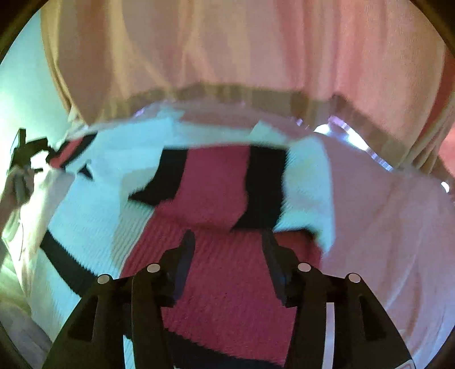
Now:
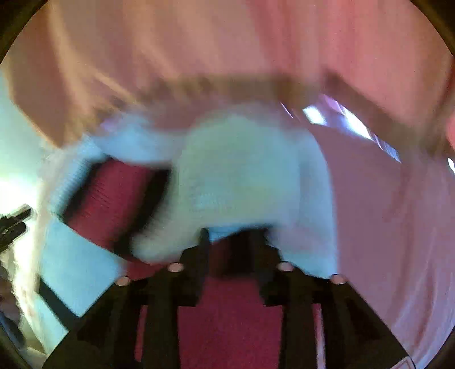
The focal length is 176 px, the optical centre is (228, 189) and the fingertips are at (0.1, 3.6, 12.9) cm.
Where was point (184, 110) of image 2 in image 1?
[213, 110]
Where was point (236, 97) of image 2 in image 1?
[261, 107]
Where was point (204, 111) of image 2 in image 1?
[231, 114]
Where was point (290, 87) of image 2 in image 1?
[306, 105]
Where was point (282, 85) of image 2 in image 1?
[299, 102]
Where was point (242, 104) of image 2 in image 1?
[265, 114]
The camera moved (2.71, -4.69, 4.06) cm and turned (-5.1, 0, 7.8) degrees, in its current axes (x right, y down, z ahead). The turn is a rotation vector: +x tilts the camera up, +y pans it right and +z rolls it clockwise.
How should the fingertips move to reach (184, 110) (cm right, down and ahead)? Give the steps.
In image 1: (213, 110)
Lens distortion: too large to triangulate
Depth by eye ≈ 30.1 cm
Right of the camera ≈ -8.3 cm
Down from the camera ≈ -15.0 cm
From the fingertips = (right, down, depth) − fingertips = (-8.3, -15.0, 30.1) − (0.1, 3.6, 12.9) = (-8.4, -18.6, 17.2) cm
Would the fingertips close on that exact spot? no
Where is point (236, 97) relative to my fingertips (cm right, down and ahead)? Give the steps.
In image 1: (261, 107)
Lens distortion: significant, but it mostly cancels in the depth
Corrected for the turn = (261, 107) rotated by (5.1, 0, -7.8) degrees = (250, 83)
Shift in x = 250 − 236 = 14 px
Pixels from centre = 250 − 228 = 22 px
Depth = (focal length × move right − pixels from centre × move ahead) / shift = (176 × 2.71 − 22 × 4.06) / 14 = (476.96 − 89.32) / 14 = 387.64 / 14 = 27.7 cm
Right of the camera ≈ 1.4 cm
Down from the camera ≈ -16.1 cm
From the fingertips = (right, down, depth) − fingertips = (1.4, -16.1, 27.7) − (0.1, 3.6, 12.9) = (1.3, -19.7, 14.8) cm
Would the fingertips close on that exact spot? no
